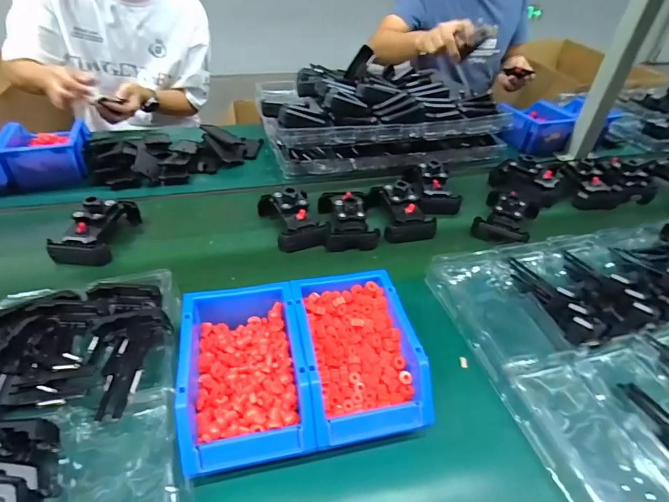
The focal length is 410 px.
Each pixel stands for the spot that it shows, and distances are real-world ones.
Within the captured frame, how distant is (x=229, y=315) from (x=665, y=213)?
1.004m

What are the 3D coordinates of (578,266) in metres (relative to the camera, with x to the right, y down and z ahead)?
(0.376, 0.023, 0.626)

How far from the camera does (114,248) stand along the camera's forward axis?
0.664 metres

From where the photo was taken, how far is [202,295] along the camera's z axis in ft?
1.557

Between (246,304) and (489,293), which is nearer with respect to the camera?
(246,304)

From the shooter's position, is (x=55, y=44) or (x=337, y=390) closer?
(x=337, y=390)

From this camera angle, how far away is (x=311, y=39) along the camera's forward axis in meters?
1.488

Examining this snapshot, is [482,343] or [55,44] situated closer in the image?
[482,343]

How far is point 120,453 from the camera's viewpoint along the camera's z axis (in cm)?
40.5

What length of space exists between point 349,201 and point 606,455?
1.534 ft

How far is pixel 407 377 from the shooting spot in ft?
1.397

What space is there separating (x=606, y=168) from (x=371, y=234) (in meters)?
0.596

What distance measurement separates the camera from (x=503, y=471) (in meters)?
0.402

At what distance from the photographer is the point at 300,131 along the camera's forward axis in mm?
787

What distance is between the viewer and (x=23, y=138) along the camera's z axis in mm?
837

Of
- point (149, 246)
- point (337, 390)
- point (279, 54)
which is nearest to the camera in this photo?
point (337, 390)

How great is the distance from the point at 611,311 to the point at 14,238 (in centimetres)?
101.9

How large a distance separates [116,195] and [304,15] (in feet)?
3.423

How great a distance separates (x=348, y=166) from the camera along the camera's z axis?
0.842 m

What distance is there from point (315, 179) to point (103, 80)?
2.495 ft

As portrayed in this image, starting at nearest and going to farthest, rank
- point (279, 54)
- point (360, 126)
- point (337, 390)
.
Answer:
point (337, 390), point (360, 126), point (279, 54)

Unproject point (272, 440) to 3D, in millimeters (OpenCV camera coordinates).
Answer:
(-58, 179, 384)

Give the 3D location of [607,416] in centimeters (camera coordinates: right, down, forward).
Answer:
(30.5, 18.5, 45.2)
